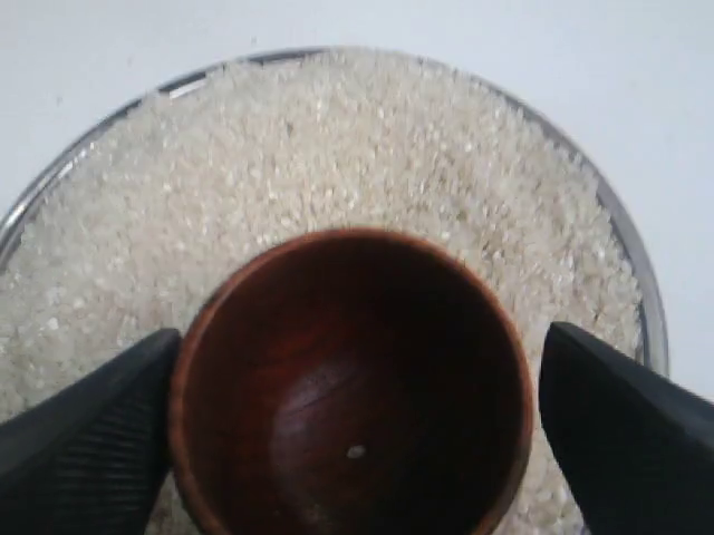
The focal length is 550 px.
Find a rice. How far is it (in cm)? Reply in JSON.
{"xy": [346, 138], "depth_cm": 21.6}
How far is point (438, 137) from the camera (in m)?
0.21
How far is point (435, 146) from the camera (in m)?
0.21
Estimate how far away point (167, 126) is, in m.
0.22
